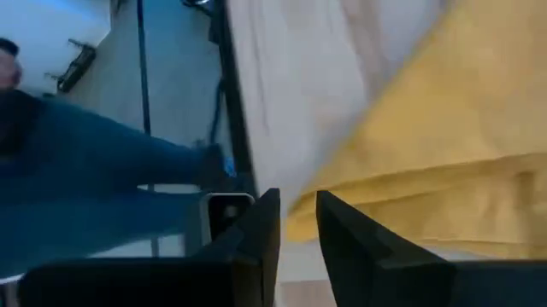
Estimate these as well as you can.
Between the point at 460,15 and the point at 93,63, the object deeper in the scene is the point at 93,63.
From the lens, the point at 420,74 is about 15.1 cm away.
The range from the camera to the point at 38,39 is 241.9 cm.
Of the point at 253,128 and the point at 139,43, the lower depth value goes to the point at 253,128.
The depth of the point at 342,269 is 7.6 cm.
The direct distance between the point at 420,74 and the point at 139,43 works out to 235.7 cm.
